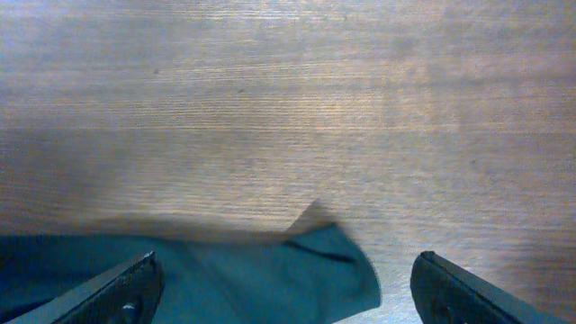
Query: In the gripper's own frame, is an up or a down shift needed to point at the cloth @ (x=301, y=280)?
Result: It's down.
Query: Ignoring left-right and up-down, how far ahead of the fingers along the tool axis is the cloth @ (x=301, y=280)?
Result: Roughly 84 mm ahead of the tips.
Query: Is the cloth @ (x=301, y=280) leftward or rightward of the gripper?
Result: Confirmed: right.
